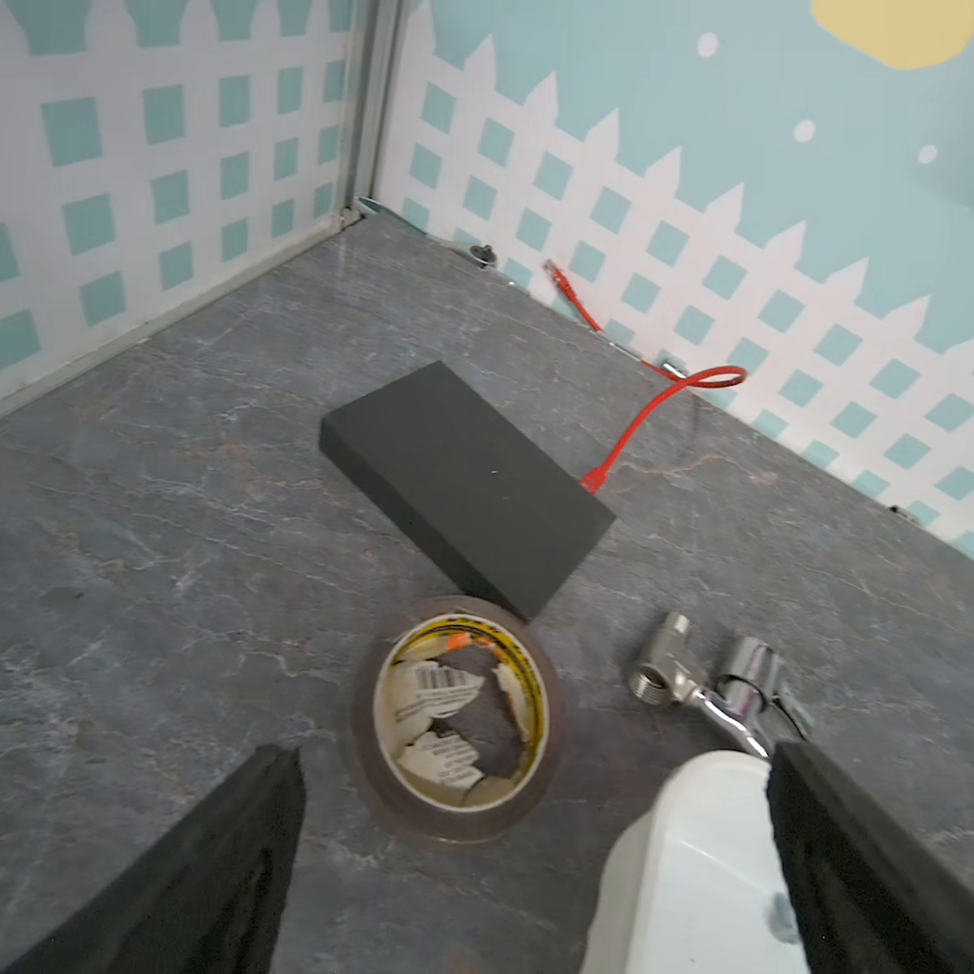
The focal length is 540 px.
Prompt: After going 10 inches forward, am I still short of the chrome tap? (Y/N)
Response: N.

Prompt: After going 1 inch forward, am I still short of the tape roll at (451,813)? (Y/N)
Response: Y.

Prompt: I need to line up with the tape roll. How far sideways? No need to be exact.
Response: Left: 1 inch.

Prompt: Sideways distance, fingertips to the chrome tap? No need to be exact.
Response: Right: 5 inches.

